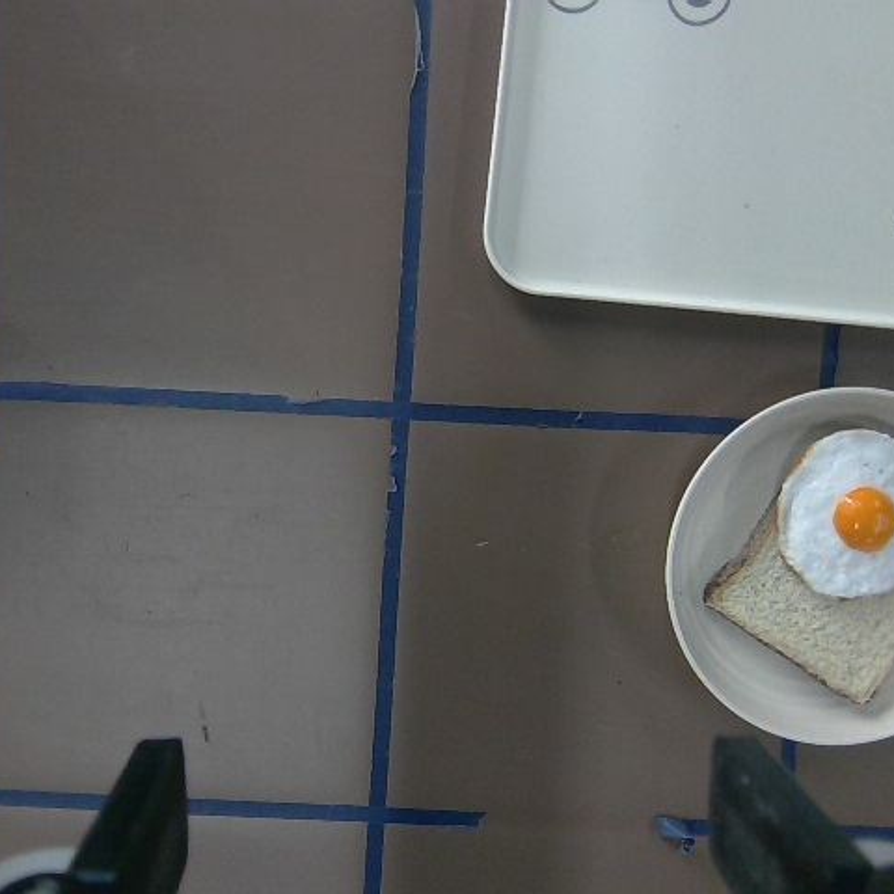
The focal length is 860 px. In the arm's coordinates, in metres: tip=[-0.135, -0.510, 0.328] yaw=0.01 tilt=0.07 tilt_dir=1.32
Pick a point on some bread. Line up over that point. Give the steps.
Bread: at (846, 641)
Spot straight below the gripper: (390, 527)
Error right in the picture ≈ 0.252 m
Error up in the picture ≈ -0.069 m
Picture right, in the arm's axes = (cos(yaw), sin(yaw)) = (cos(0.01), sin(0.01)) = (1.000, 0.010)
Picture up, in the arm's axes = (-sin(yaw), cos(yaw)) = (-0.010, 1.000)
Move = error right × picture right + error up × picture up = 0.252 × (1.000, 0.010) + (-0.069) × (-0.010, 1.000) = (0.253, -0.066) m
New position = tip + move = (-0.135, -0.510) + (0.253, -0.066) = (0.118, -0.576) m
Length of the move = √(0.253² + (-0.066)²) = 0.261 m
Already lined up (within 0.02 m)? 0.261 ≥ 0.02, so no
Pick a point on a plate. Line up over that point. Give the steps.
Plate: at (734, 485)
Spot straight below the gripper: (390, 527)
Error right in the picture ≈ 0.194 m
Error up in the picture ≈ 0.020 m
Picture right, in the arm's axes = (cos(yaw), sin(yaw)) = (cos(0.01), sin(0.01)) = (1.000, 0.010)
Picture up, in the arm's axes = (-sin(yaw), cos(yaw)) = (-0.010, 1.000)
Move = error right × picture right + error up × picture up = 0.194 × (1.000, 0.010) + 0.020 × (-0.010, 1.000) = (0.194, 0.022) m
New position = tip + move = (-0.135, -0.510) + (0.194, 0.022) = (0.059, -0.488) m
Length of the move = √(0.194² + 0.022²) = 0.195 m
Already lined up (within 0.02 m)? 0.195 ≥ 0.02, so no
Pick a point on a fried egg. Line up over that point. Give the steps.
Fried egg: at (859, 501)
Spot straight below the gripper: (390, 527)
Error right in the picture ≈ 0.251 m
Error up in the picture ≈ 0.011 m
Picture right, in the arm's axes = (cos(yaw), sin(yaw)) = (cos(0.01), sin(0.01)) = (1.000, 0.010)
Picture up, in the arm's axes = (-sin(yaw), cos(yaw)) = (-0.010, 1.000)
Move = error right × picture right + error up × picture up = 0.251 × (1.000, 0.010) + 0.011 × (-0.010, 1.000) = (0.251, 0.014) m
New position = tip + move = (-0.135, -0.510) + (0.251, 0.014) = (0.116, -0.496) m
Length of the move = √(0.251² + 0.014²) = 0.251 m
Already lined up (within 0.02 m)? 0.251 ≥ 0.02, so no
